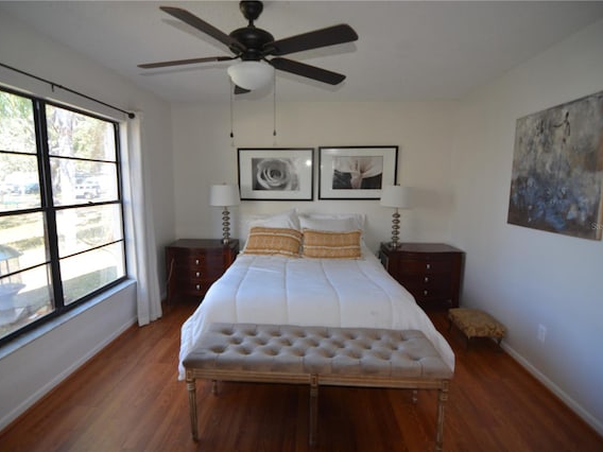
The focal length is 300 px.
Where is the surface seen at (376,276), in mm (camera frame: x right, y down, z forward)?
(617, 422, 2538)

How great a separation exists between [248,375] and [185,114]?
3.28 meters

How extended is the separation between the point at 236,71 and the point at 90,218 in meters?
1.96

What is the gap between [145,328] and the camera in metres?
2.94

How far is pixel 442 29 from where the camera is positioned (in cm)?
197

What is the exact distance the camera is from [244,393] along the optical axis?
2.07 m

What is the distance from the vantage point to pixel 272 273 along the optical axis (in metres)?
2.57

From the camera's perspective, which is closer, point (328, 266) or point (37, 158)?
point (37, 158)

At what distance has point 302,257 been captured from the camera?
124 inches

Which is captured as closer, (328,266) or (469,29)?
(469,29)

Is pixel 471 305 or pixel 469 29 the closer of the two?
pixel 469 29

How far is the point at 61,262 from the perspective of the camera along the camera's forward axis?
7.27 ft

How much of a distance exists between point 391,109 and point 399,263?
6.06ft

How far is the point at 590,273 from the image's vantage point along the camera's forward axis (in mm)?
1946

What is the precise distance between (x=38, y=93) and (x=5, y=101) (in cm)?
18

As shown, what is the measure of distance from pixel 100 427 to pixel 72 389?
1.66ft

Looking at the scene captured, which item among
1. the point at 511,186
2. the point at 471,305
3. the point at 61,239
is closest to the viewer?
the point at 61,239

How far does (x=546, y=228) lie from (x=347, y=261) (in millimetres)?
1554

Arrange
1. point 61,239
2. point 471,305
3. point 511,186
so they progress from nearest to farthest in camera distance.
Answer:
1. point 61,239
2. point 511,186
3. point 471,305

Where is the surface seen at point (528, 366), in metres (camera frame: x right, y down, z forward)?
(1.78, 1.11, 2.45)

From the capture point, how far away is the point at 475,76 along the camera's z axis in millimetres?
2868

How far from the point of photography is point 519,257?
2577 mm

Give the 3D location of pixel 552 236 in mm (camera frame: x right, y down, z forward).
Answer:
(1800, 73, 2241)
